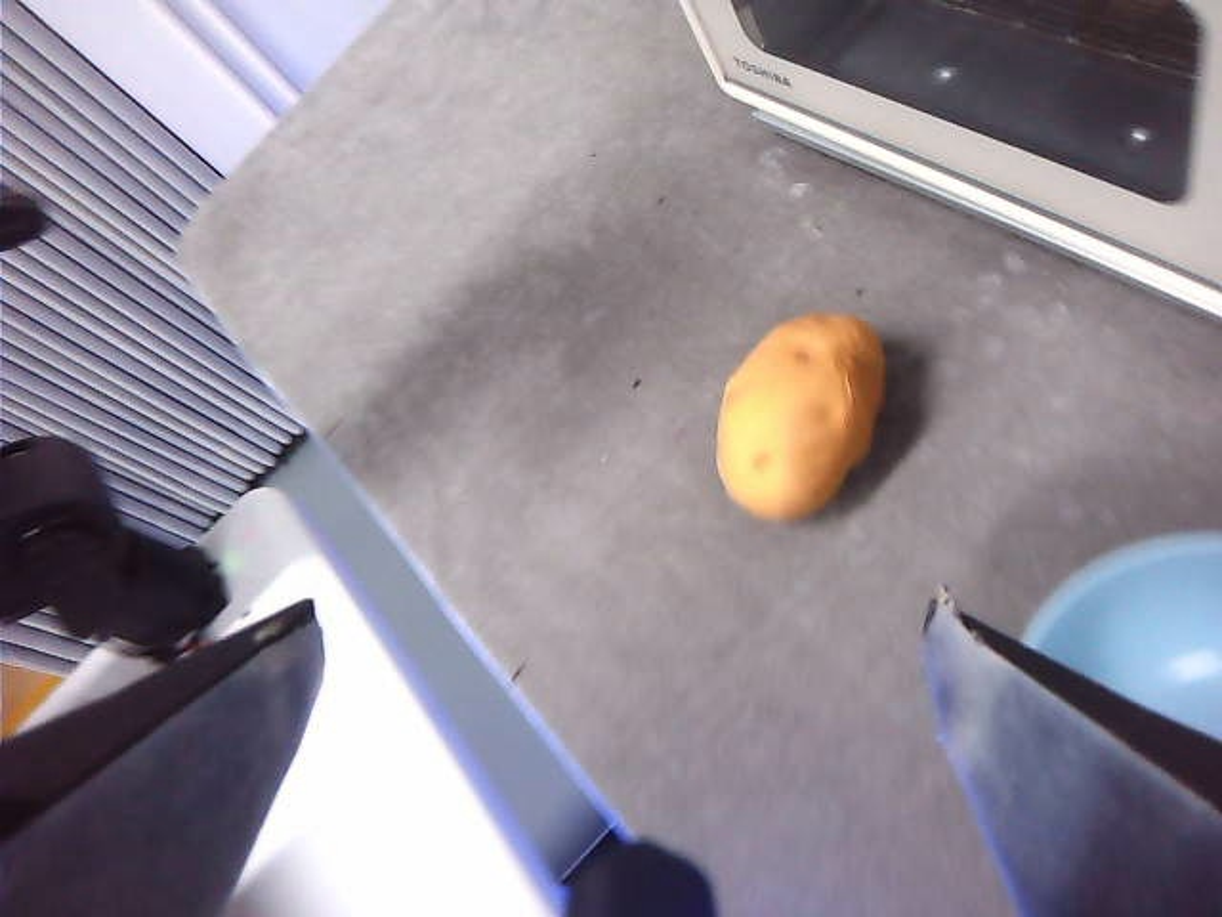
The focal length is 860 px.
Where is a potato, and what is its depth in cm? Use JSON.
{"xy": [802, 413], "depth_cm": 35.1}
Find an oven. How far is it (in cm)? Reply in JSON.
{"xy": [995, 77], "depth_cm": 32.1}
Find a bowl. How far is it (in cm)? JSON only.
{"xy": [1148, 621], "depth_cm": 29.2}
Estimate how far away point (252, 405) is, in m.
1.59
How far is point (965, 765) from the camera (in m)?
0.12
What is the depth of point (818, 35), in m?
0.39
